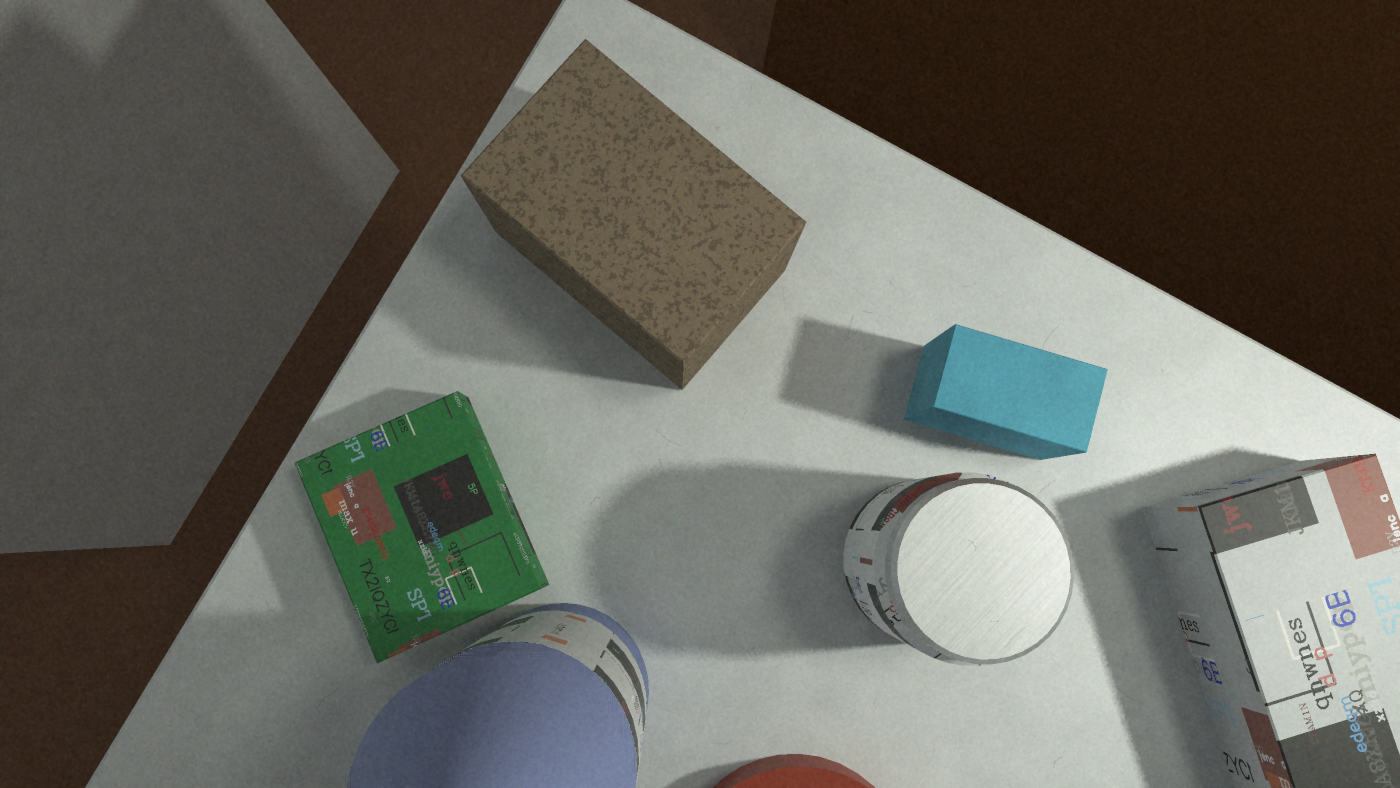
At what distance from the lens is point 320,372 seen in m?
1.327

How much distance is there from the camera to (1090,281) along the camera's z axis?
498mm

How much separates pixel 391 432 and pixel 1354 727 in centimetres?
40.6

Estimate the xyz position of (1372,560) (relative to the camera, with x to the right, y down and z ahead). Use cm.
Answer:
(27.0, 6.7, 43.2)

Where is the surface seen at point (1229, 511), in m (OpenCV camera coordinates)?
(0.213, 0.047, 0.433)

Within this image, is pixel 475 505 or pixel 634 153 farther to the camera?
pixel 475 505

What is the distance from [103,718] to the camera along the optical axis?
50.14 inches

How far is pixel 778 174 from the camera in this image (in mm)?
500

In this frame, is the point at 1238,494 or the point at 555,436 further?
the point at 555,436

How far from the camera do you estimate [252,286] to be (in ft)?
3.788

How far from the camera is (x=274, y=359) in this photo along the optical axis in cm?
130.2

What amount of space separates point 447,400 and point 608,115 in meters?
0.138

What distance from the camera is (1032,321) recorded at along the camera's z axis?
0.495 metres

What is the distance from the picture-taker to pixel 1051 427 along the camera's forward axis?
43.2 centimetres

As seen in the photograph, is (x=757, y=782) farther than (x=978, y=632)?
Yes

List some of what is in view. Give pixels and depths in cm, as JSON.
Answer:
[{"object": "block", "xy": [1006, 394], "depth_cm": 43.4}]

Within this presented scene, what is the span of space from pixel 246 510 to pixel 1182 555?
3.730 ft

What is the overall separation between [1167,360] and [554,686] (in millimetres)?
342
